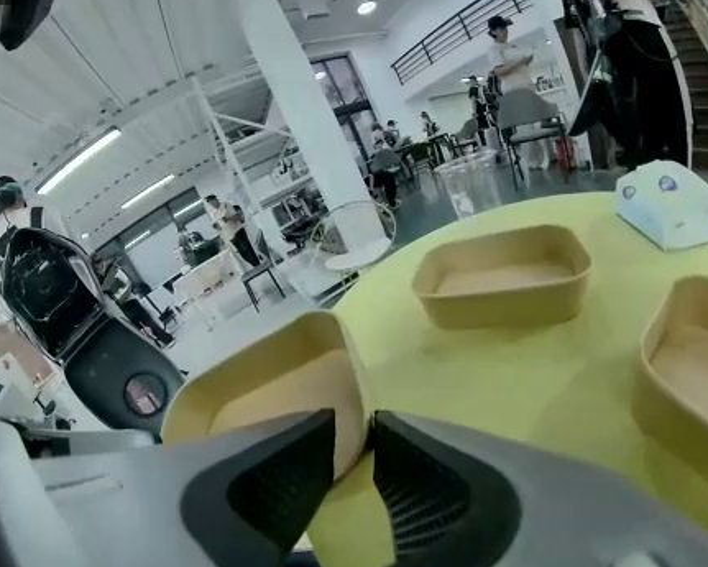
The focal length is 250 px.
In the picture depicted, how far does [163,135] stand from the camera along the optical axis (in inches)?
117.79

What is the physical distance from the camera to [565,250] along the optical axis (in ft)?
0.676

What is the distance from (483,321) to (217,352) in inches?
101.97

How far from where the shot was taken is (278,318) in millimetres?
2320

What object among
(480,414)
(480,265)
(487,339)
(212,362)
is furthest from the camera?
(212,362)

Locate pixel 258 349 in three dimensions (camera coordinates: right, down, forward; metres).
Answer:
(-0.078, 0.053, 0.192)

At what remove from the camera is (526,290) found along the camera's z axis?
165mm

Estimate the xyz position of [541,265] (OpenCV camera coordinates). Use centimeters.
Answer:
(20.3, -2.1, 23.1)

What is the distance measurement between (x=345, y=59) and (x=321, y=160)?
6.809 metres

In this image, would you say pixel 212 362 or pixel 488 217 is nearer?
pixel 488 217

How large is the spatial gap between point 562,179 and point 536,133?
461 mm

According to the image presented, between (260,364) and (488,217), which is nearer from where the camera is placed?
(260,364)

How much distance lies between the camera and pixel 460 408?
154mm

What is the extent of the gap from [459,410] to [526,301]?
0.322 ft

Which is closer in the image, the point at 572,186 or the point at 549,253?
the point at 549,253

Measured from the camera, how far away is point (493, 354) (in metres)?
0.179

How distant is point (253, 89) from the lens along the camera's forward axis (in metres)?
1.554

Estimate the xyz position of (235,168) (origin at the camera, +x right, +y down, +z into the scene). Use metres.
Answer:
(-0.792, -0.773, 1.498)

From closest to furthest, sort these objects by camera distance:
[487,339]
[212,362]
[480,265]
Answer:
1. [487,339]
2. [480,265]
3. [212,362]

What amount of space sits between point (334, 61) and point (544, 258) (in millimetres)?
8261

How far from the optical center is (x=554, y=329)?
0.165m

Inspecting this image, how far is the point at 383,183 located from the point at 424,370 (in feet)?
9.414

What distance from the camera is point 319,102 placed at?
55.43 inches
